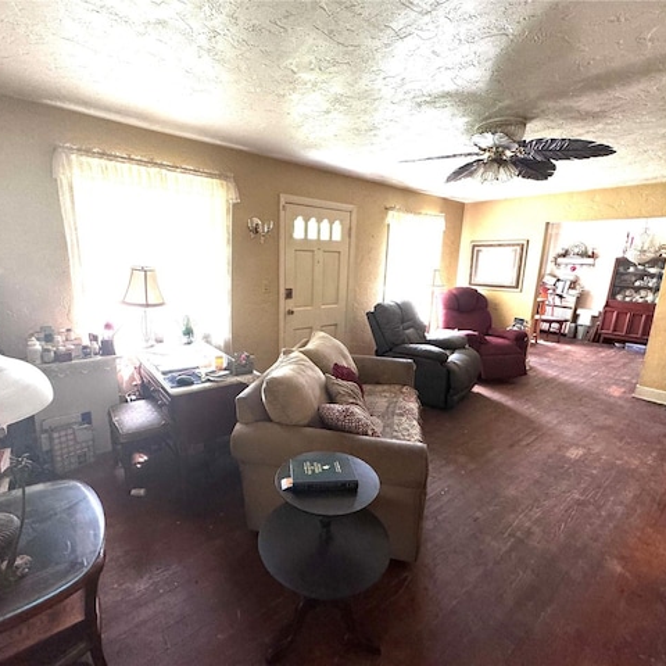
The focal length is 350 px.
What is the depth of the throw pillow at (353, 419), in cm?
170.0
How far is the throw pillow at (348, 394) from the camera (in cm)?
204.9
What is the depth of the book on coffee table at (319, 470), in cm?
132.9
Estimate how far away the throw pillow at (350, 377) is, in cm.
229.5
